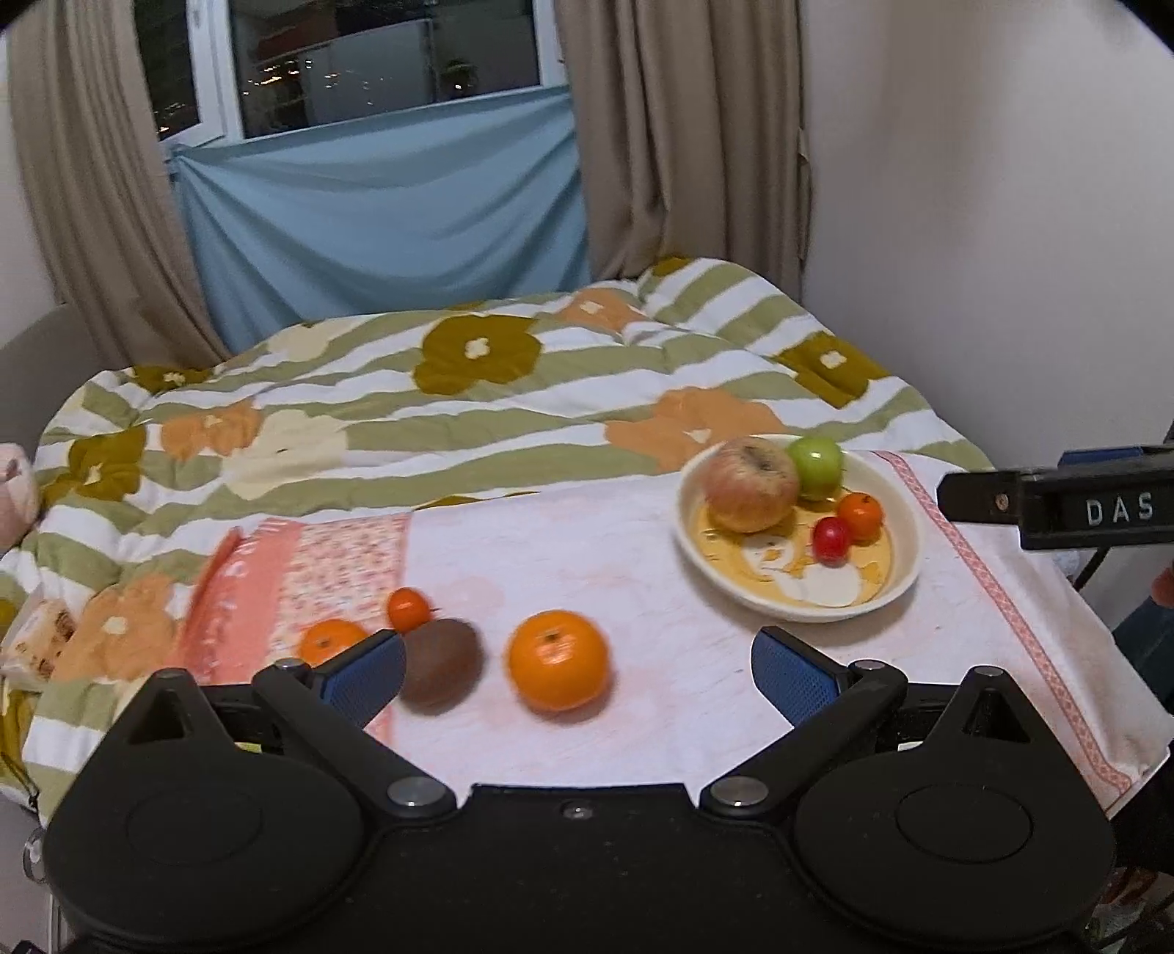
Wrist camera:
Against the plate seen at (x=906, y=539), is the big orange seen at (x=560, y=660) positioned right or left in this shot? -> Left.
Would the big orange seen at (x=560, y=660) turn out too wide for fingers spreading to 10 centimetres? -> No.
For the pink cloth seen at (x=630, y=557) to end up at the plate seen at (x=906, y=539), does it shift right or left? -> Right.
Imagine someone sliding the plate seen at (x=906, y=539) over to the brown kiwi seen at (x=442, y=664). Right or left, in the image? -> Left.
